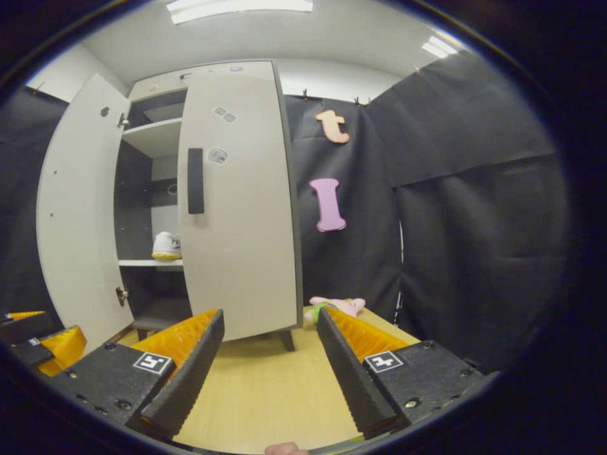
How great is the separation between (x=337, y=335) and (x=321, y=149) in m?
1.09

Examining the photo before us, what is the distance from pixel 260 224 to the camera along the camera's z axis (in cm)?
44.0

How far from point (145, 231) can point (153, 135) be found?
0.39 metres

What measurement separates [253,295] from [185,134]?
0.45 meters

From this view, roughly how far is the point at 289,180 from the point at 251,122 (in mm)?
194

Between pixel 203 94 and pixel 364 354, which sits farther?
pixel 203 94

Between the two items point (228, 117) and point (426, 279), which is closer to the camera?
point (228, 117)

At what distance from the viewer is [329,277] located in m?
1.03

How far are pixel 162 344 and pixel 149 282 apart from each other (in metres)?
0.65

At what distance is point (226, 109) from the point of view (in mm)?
398

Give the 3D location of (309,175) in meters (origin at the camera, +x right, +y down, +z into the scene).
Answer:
(0.038, -0.304, 1.016)

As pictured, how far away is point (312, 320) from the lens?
0.69 metres

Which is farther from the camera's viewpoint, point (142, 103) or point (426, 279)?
point (426, 279)

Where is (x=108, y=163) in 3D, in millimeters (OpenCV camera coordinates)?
(-508, -207, 322)

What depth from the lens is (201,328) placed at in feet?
0.34

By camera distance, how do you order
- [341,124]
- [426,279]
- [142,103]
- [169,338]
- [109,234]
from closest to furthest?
[169,338]
[109,234]
[142,103]
[426,279]
[341,124]

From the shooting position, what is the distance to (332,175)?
3.400ft

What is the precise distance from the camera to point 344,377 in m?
0.08

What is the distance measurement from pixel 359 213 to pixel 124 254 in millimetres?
1062

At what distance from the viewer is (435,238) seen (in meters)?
0.89

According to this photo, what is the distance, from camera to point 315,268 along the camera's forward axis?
1009mm

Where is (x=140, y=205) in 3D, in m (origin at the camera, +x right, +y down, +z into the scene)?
(-0.559, -0.096, 0.528)

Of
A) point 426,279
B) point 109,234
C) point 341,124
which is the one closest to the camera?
point 109,234
